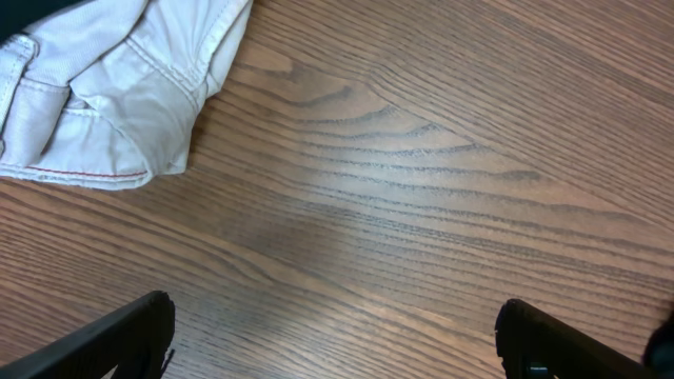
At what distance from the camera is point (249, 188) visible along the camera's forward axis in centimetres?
21.8

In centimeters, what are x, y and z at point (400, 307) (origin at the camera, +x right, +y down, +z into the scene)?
(4.2, 8.0, 23.3)

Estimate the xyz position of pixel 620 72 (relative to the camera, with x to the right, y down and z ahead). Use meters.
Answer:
(0.203, -0.085, 0.243)

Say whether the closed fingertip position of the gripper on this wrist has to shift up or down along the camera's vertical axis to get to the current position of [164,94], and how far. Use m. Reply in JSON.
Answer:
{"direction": "up", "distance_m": 0.081}

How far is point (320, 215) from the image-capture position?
0.736ft

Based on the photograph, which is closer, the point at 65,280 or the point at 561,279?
the point at 65,280

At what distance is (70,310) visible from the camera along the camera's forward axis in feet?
0.69

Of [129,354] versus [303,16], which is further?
[303,16]

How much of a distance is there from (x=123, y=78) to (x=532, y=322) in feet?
0.62

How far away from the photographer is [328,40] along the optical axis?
219mm

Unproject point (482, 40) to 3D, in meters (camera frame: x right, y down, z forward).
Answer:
(0.098, -0.102, 0.231)

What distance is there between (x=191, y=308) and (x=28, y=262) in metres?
0.10

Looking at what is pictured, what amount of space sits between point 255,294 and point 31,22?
0.18 meters

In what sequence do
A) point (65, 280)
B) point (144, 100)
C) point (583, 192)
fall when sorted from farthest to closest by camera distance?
point (583, 192) → point (65, 280) → point (144, 100)

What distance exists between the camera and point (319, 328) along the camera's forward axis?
22.8 cm

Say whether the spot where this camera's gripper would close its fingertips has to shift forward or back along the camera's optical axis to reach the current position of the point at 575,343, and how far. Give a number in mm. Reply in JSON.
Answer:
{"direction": "back", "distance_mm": 28}

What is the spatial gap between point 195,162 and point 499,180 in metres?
0.20

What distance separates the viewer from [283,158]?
22.0 cm

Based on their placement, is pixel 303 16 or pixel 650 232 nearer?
pixel 303 16

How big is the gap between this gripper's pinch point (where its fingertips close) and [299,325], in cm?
14.4

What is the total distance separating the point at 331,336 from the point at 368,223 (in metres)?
0.08

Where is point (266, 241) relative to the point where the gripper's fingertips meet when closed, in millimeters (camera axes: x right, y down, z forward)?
(-45, -1, 126)

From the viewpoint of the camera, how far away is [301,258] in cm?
22.4

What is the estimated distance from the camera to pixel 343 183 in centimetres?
22.5

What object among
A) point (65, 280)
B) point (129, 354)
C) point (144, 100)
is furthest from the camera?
point (65, 280)

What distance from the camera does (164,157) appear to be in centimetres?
16.7

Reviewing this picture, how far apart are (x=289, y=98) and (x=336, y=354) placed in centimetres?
17.2
